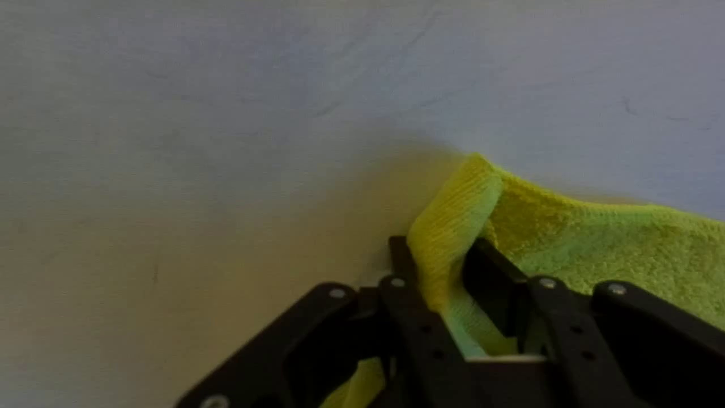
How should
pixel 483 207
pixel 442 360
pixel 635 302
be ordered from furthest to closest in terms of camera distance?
pixel 483 207
pixel 635 302
pixel 442 360

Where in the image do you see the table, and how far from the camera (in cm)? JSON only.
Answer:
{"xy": [170, 141], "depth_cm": 16.7}

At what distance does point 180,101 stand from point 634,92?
178 millimetres

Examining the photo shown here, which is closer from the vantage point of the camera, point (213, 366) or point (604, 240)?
point (604, 240)

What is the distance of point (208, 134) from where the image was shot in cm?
16.7

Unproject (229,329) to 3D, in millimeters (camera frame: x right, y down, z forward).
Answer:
(-59, 54, 182)

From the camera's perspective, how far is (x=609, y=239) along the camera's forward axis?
0.533ft

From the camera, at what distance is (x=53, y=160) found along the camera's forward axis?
0.168 m

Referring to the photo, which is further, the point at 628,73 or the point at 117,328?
the point at 117,328

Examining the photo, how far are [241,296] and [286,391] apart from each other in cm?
10.0

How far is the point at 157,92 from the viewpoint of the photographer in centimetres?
16.4

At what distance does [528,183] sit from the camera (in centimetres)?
15.9

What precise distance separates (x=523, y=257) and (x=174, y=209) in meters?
0.143

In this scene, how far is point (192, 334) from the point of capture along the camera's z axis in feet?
0.598

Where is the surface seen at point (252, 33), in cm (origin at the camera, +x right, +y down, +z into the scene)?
(-4.3, -6.6, 16.0)

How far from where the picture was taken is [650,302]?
0.115 metres

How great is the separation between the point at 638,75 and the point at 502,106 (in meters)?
0.053

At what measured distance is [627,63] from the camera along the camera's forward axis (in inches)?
6.29
